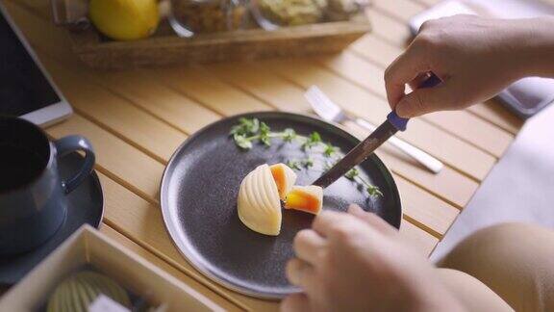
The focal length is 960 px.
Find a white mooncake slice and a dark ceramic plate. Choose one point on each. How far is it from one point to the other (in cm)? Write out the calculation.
White mooncake slice: pixel (260, 201), depth ≈ 81.0 cm
Dark ceramic plate: pixel (216, 201), depth ≈ 83.5 cm
Difference in the image plane ≈ 3.8 cm
Depth difference = 83.5 − 81.0 = 2.5 cm
Distance = √(difference in the image plane² + depth difference²) = √(3.8² + 2.5²) = 4.5 cm
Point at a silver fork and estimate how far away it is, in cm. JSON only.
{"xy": [340, 117], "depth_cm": 93.4}
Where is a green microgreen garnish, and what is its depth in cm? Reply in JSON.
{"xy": [308, 143], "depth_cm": 89.2}
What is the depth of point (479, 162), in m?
0.929
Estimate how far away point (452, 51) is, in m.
0.817
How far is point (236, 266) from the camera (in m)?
0.795
